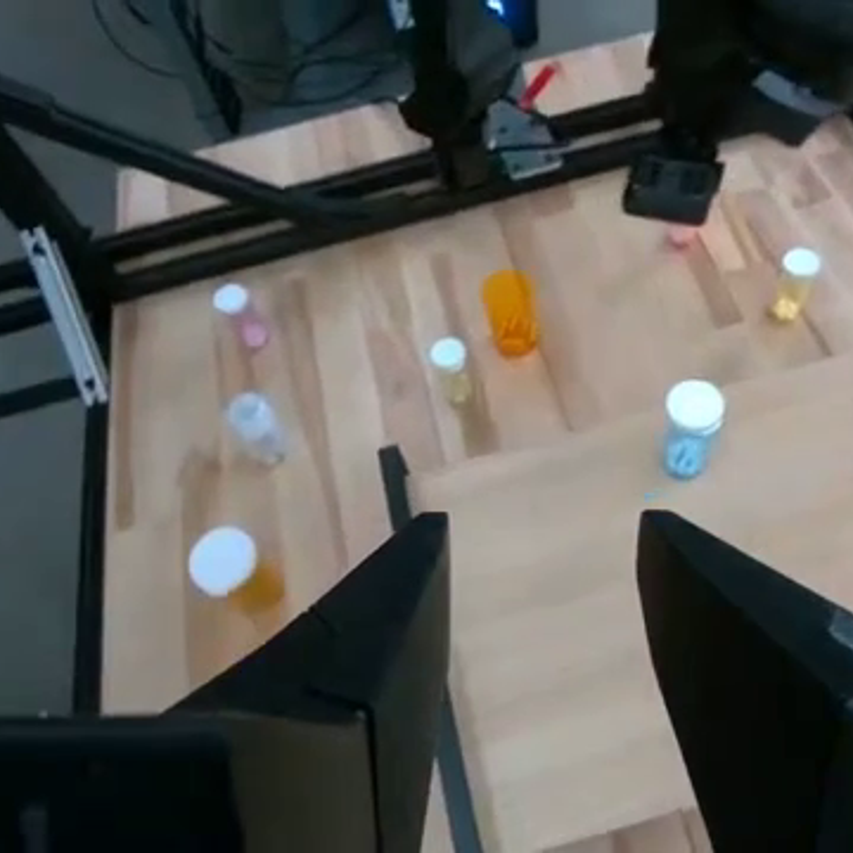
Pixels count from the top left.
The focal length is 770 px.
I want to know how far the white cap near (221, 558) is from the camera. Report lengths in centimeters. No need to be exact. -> 51 cm.
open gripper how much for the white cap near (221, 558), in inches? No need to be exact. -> 2 in.
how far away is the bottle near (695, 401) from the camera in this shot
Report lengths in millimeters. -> 364 mm.
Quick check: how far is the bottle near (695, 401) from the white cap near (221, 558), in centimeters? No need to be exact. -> 33 cm.
